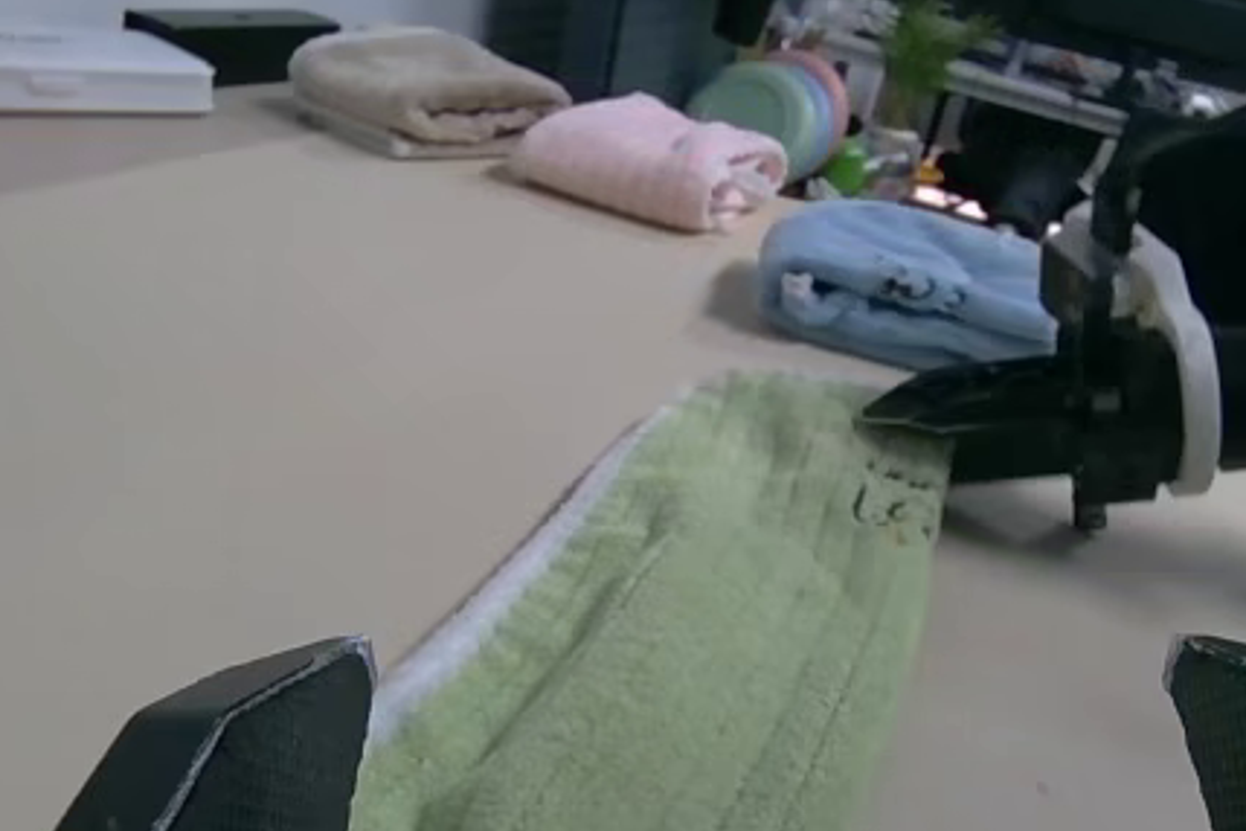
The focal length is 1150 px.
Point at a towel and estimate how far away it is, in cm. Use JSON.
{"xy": [637, 158], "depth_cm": 67.6}
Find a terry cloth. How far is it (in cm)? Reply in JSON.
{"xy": [913, 289], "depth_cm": 54.4}
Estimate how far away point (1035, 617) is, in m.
0.357
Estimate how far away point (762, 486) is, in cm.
38.2
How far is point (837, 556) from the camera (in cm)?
35.5
